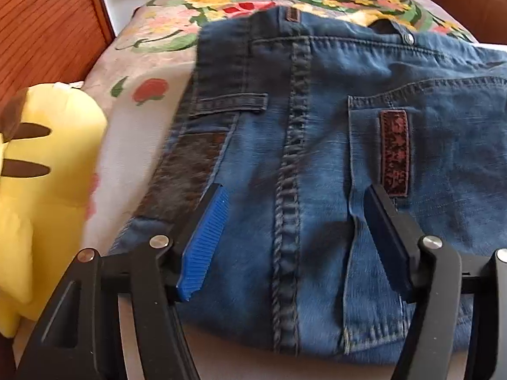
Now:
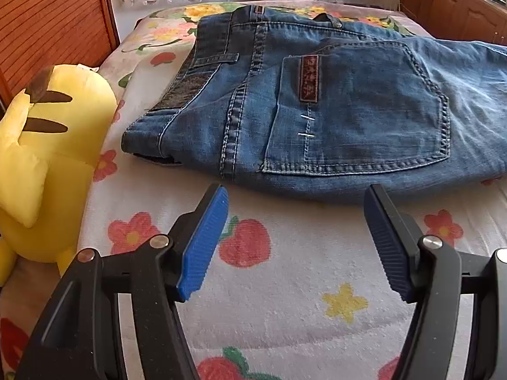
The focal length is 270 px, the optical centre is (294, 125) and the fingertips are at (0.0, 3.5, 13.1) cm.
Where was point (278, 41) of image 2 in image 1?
[331, 73]
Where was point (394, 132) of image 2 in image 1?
[505, 234]
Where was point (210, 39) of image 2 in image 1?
[217, 65]
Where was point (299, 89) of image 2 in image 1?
[381, 177]
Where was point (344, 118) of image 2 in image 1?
[446, 220]
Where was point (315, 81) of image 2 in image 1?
[406, 162]
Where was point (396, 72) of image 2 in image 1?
[501, 128]
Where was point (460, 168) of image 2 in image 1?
out of view
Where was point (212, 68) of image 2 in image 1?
[226, 122]
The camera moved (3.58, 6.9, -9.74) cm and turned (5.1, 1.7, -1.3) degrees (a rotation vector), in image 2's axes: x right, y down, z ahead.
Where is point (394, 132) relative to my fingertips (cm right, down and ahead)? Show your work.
In image 1: (505, 234)
Lens distortion: too large to triangulate
Depth by eye ≈ 20.0 cm
Right of the camera ≈ 7.7 cm
Down from the camera ≈ 0.6 cm
Offset = (right, down, depth) - fingertips = (7.7, 0.6, 20.0) - (0.0, 3.5, 13.1) = (7.7, -2.9, 6.9) cm
Between the fingers? no
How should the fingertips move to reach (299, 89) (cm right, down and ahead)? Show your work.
In image 1: (381, 177)
Lens distortion: small
Without the rotation = (381, 177) rotated by (-5.1, -1.7, 1.3) degrees = (373, 204)
Parallax in y = 204 - 89 = 115 px
Pixels from centre = 204 - 125 = 79 px
Depth = (focal length * move down - pixels from centre * move ahead) / parallax = (270 * 6.9 - 79 * (-9.74)) / 115 = (1863 - (-769.46)) / 115 = 2632.46 / 115 = 22.9 cm
Right of the camera = (x - centre x) * depth / focal length = (299 - 294) * 22.9 / 270 = 0.4 cm
Down from the camera = (y - centre y) * depth / focal length = (89 - 125) * 22.9 / 270 = -3.1 cm
Offset = (right, down, depth) - fingertips = (0.4, -3.1, 22.9) - (0.0, 3.5, 13.1) = (0.4, -6.6, 9.8) cm
Between the fingers? no
